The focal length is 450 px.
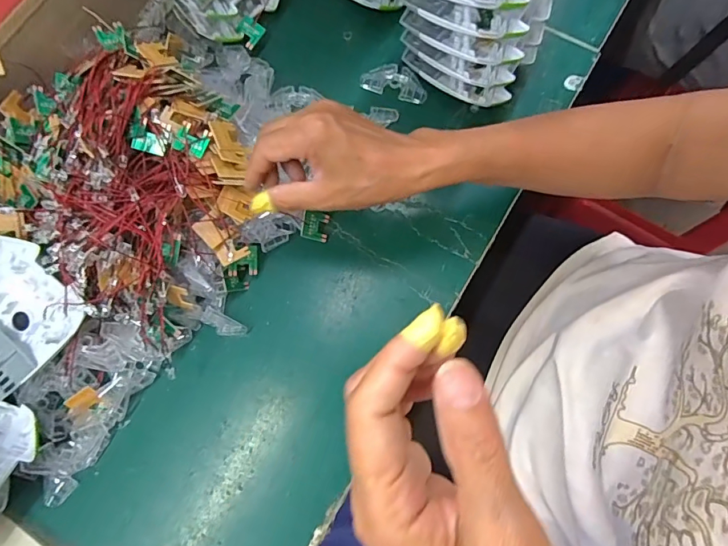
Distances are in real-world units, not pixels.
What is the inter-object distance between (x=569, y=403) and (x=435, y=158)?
24.0cm

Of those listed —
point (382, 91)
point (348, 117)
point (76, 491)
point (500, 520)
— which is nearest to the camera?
point (500, 520)

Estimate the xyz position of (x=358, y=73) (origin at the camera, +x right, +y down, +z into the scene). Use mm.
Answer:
(-6, -199, 451)

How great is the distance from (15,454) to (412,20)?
0.474 metres

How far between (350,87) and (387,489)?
15.41 inches

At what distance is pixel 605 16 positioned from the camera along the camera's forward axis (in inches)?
18.06

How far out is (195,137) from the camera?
35.3 cm

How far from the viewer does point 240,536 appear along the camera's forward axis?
33.8 cm

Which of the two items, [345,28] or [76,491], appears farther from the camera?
[345,28]

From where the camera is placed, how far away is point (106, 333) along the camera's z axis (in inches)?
13.67

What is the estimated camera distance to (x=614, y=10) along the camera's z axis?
0.462 metres

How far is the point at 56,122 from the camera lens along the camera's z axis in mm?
368

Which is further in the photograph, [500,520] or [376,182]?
[376,182]

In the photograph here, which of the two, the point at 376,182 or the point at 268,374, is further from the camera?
the point at 268,374

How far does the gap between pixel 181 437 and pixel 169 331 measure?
0.089 meters

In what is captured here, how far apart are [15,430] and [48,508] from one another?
0.069 metres

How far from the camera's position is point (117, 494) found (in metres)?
0.345

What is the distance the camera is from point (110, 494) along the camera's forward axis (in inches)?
13.58

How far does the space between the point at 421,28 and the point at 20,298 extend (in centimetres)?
39.6

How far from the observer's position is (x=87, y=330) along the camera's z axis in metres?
0.349

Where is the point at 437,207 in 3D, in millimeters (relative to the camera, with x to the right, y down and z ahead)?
(67, -60, 414)

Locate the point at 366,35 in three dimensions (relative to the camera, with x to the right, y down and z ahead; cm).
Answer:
(0.2, -24.1, 46.1)

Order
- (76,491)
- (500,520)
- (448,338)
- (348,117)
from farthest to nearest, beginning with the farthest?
1. (76,491)
2. (348,117)
3. (448,338)
4. (500,520)
